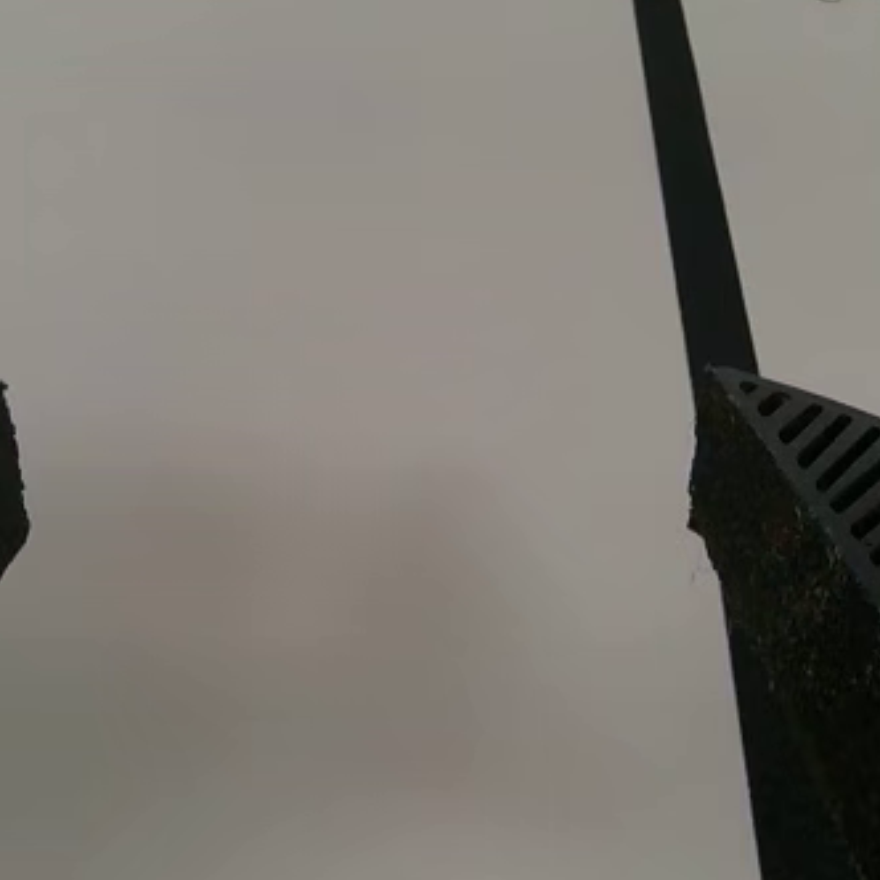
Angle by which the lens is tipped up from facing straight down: 37 deg
